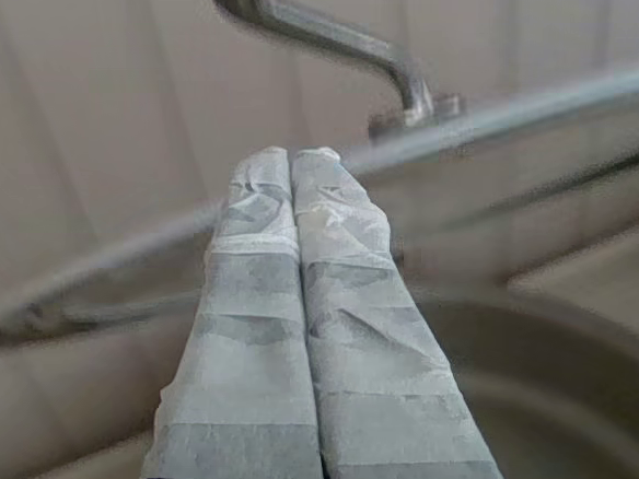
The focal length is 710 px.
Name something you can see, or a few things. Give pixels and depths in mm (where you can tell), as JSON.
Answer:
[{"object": "pot", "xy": [622, 424], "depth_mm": 440}, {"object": "lid", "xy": [568, 108]}]

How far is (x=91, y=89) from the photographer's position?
38.7cm

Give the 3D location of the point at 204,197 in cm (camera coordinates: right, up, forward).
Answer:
(-7.6, 2.8, 45.8)

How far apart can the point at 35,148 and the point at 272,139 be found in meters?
0.15

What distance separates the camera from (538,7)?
483 millimetres

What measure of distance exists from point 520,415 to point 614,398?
61mm

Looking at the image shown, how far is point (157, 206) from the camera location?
449 mm

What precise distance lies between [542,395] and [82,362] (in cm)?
30.7

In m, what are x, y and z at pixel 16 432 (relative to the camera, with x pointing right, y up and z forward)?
(-0.221, -0.141, 0.499)

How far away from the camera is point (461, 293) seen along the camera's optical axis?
480 millimetres

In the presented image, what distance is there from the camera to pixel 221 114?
0.43 meters

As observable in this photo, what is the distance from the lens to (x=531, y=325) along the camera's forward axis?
0.46 m

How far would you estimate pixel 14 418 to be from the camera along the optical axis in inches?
19.40

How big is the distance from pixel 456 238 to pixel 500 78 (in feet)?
0.43

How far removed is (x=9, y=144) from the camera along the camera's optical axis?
15.11 inches
